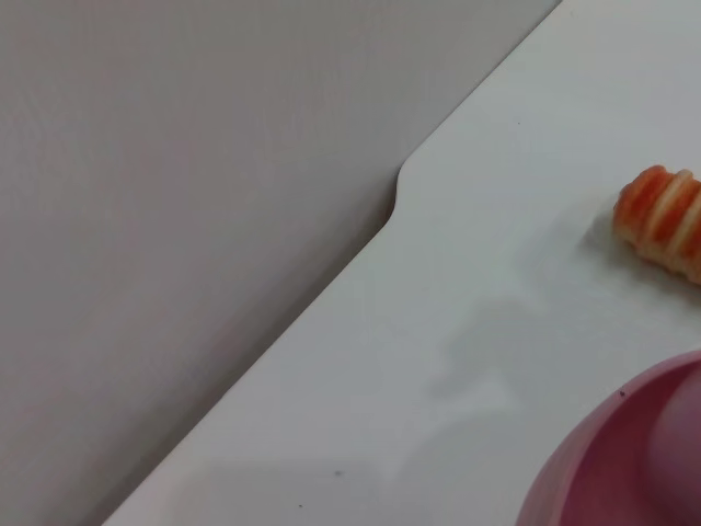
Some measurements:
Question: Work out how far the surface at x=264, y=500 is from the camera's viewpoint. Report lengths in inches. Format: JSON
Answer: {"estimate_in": 13.1}

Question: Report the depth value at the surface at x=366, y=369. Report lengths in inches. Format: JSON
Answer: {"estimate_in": 14.5}

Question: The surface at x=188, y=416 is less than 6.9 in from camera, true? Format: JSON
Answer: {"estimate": false}

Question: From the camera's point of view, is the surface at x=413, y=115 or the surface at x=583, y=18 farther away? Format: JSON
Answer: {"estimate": "surface at x=583, y=18"}

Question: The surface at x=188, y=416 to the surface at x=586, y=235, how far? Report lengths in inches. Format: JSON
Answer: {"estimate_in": 10.3}

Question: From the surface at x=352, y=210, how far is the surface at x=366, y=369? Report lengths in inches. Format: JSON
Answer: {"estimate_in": 4.5}

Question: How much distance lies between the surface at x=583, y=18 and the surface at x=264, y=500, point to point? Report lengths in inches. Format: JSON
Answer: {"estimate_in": 17.2}

